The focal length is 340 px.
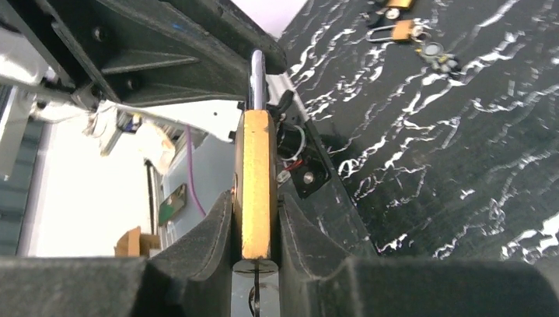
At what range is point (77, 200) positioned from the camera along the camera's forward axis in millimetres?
2320

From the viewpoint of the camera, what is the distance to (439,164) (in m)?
0.423

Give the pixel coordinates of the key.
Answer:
[257,307]

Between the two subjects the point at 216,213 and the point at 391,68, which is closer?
the point at 216,213

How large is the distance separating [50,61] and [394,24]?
0.490 m

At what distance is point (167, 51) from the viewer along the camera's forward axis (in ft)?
0.489

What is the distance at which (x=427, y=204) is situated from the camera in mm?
424

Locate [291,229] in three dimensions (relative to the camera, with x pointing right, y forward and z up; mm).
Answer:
(3, 101, -21)

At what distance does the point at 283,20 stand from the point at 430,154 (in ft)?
1.533

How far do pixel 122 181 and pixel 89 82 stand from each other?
9.212 ft

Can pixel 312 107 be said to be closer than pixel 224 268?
No

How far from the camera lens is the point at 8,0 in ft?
0.426

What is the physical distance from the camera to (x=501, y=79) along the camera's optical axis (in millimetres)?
394

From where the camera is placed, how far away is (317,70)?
0.624 metres

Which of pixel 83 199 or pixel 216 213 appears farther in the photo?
pixel 83 199

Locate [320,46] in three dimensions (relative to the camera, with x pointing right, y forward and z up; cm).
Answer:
(7.7, 63.5, 21.0)

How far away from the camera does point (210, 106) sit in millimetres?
485

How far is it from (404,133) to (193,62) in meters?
0.382
